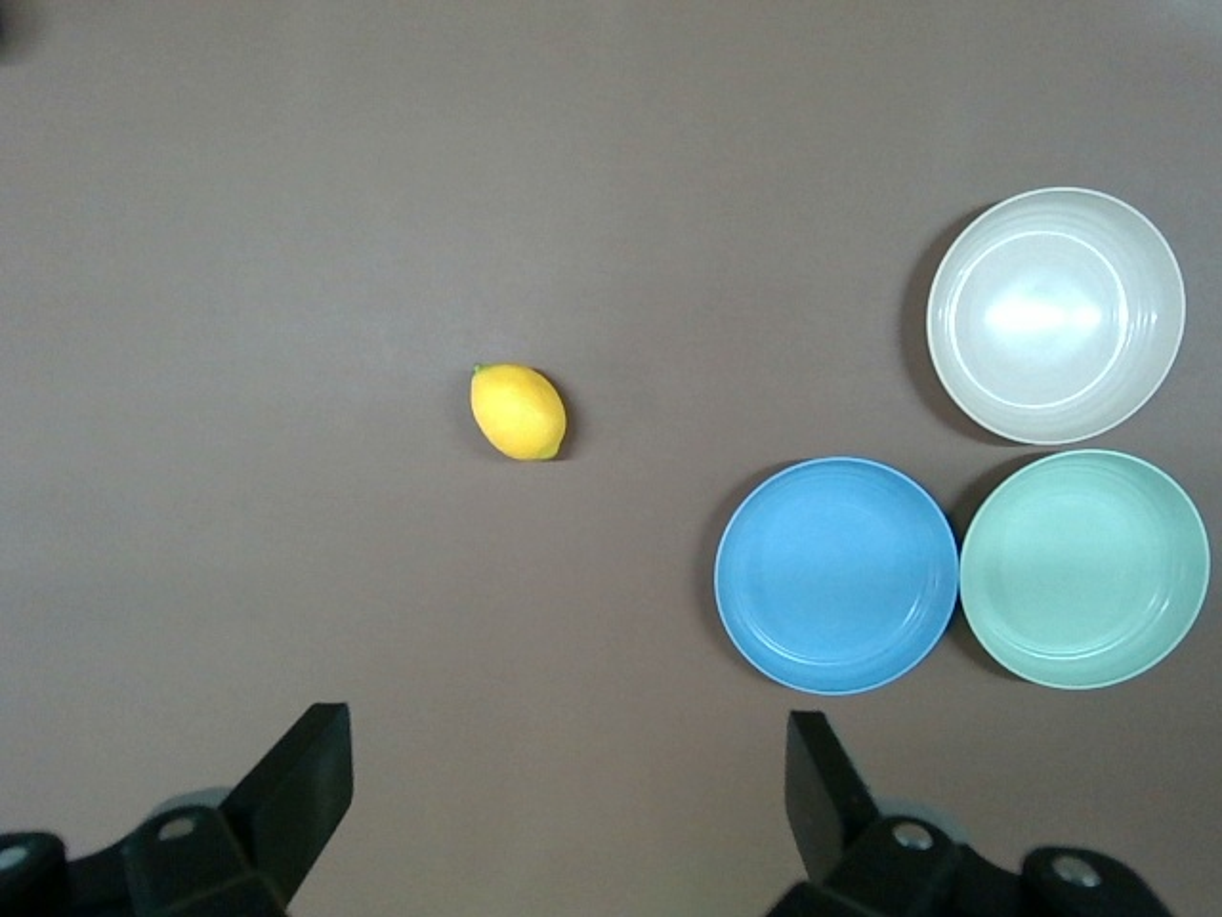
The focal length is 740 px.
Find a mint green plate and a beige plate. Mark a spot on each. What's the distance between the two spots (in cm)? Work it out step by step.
Mint green plate: pixel (1083, 566), depth ≈ 60.7 cm
Beige plate: pixel (1054, 316), depth ≈ 58.7 cm
Offset in the image plane ≈ 20.6 cm
Depth offset = 60.7 - 58.7 = 2.0 cm
Straight-line distance = √(offset in the image plane² + depth offset²) = √(20.6² + 2.0²) = 20.7 cm
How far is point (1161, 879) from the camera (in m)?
0.64
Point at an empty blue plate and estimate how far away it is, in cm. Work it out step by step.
Location: (839, 575)
Edges: (715, 575), (957, 575)
Size in pixels = 957 - 715 = 242 px
True size ≈ 19.8 cm
Distance from the camera = focal length × true size / size in pixels = 740 × 19.8 / 242 = 60.5 cm
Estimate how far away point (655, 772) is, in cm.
64.7
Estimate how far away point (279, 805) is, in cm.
12.0
